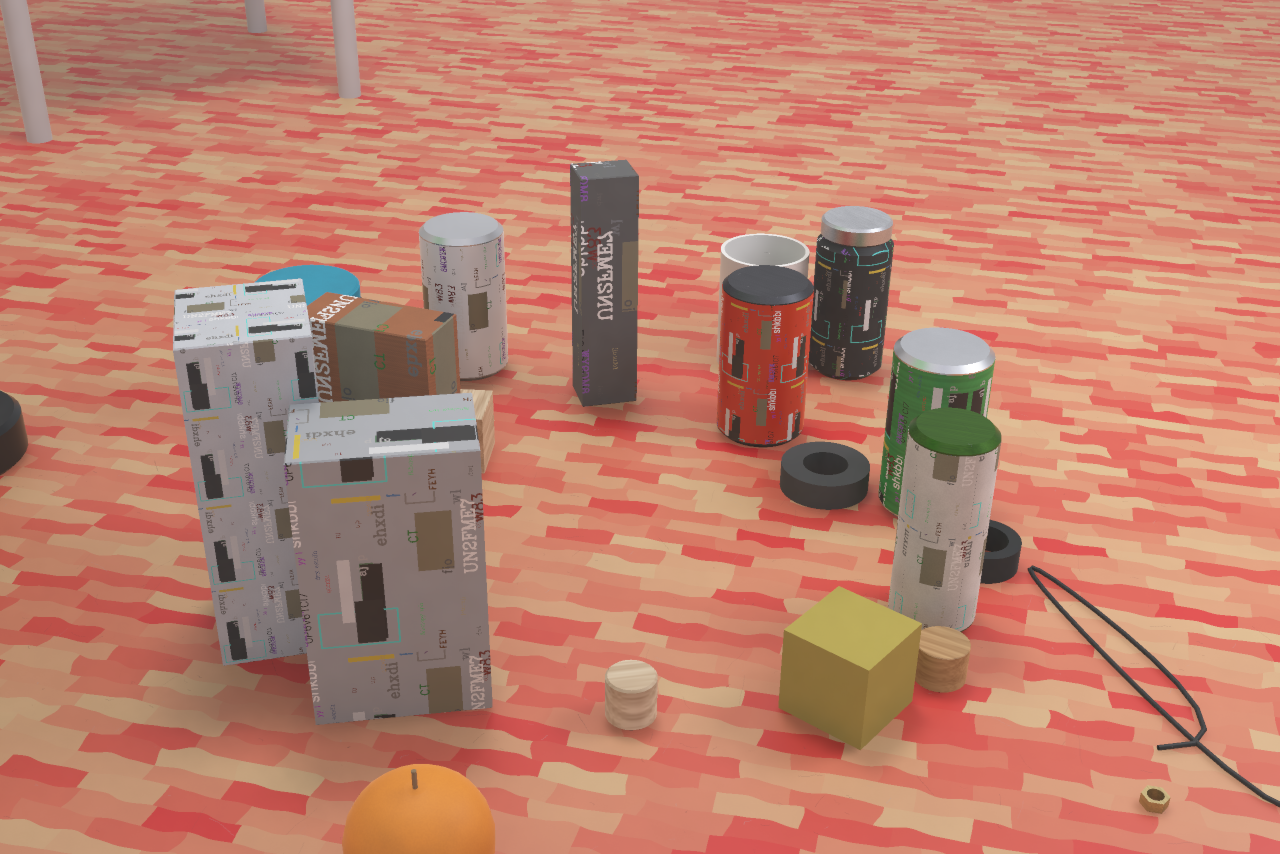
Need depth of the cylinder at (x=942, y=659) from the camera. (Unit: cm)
82.9 centimeters from the camera.
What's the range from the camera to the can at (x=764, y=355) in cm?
Its depth is about 104.6 centimeters.
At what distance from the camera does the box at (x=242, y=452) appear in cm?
It's about 79.2 centimeters away.
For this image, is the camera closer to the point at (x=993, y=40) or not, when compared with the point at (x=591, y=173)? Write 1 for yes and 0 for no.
0
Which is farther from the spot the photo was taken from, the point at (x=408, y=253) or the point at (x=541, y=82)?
I'd go with the point at (x=541, y=82).
